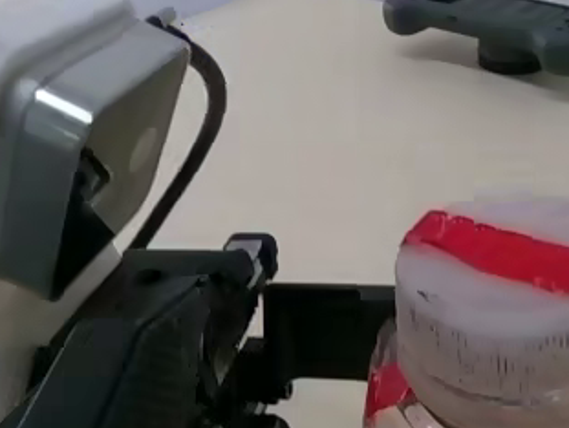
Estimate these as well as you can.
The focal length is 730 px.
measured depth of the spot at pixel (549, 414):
10.2 centimeters
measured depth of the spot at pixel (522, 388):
10.0 centimeters
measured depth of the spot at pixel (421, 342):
10.6 centimeters
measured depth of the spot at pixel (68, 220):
11.5 centimeters
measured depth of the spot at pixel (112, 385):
7.1 centimeters
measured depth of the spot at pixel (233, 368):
16.3 centimeters
